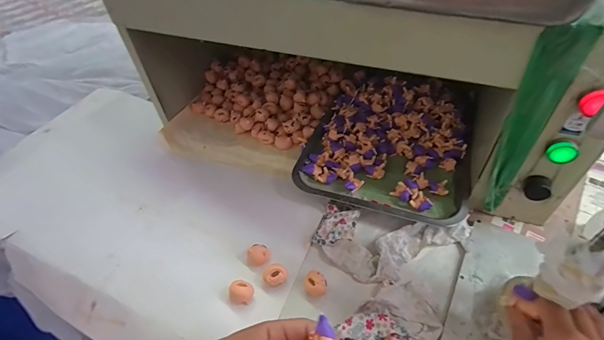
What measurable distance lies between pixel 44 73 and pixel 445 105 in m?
0.957

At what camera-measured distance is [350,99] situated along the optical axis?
1.975 feet

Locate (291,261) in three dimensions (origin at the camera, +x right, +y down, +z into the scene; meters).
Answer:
(-0.014, 0.125, 0.442)

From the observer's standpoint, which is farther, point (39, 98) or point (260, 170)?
point (39, 98)

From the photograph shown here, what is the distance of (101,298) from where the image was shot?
426 mm

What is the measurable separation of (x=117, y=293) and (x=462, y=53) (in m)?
0.510

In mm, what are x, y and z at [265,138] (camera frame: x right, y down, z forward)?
(-66, -57, 576)

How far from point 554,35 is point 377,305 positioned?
335mm

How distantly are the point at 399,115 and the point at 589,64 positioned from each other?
0.280 metres

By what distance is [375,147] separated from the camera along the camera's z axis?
0.526 meters

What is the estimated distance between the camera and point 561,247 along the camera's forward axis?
0.823 ft

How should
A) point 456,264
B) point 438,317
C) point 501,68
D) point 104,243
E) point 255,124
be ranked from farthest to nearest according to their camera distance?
point 255,124 → point 104,243 → point 456,264 → point 438,317 → point 501,68

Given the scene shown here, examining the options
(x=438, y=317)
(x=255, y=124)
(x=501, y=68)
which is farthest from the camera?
(x=255, y=124)

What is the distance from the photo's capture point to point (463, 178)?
48.1 cm

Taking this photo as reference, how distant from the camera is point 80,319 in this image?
432 millimetres

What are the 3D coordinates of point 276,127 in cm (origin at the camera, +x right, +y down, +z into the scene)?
(-4.5, -7.8, 57.8)

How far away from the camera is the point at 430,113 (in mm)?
552

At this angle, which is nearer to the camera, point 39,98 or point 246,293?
point 246,293

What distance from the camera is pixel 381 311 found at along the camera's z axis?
1.250 ft

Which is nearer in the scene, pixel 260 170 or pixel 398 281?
pixel 398 281

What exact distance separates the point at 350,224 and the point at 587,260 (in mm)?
265

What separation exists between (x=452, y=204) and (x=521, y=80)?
0.643 feet

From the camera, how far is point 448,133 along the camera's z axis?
20.40 inches
